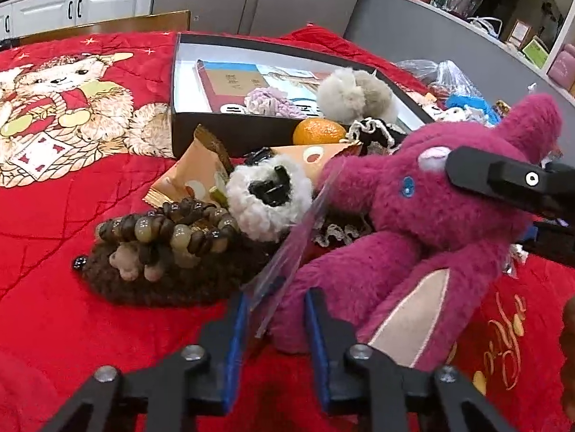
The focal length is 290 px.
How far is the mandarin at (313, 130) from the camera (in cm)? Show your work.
Real size ~ 3.7 cm
Edges: (293, 132), (345, 129)
Size in the image = sqrt((345 - 293)**2 + (132 - 129)**2) = 52 px
Distance = focal length * real size / size in the image = 290 * 3.7 / 52 = 20.6 cm
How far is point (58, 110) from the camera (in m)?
0.20
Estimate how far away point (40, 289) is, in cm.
11.4
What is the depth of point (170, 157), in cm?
20.5
